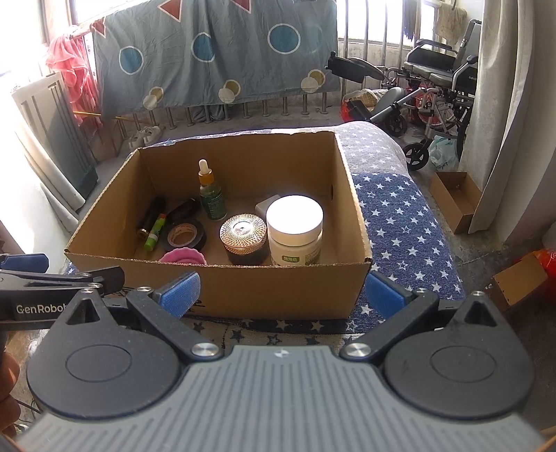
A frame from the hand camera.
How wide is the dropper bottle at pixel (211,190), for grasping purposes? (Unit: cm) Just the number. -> 3.2
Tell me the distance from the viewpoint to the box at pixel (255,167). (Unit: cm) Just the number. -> 41.9
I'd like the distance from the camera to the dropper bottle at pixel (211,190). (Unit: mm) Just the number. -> 373
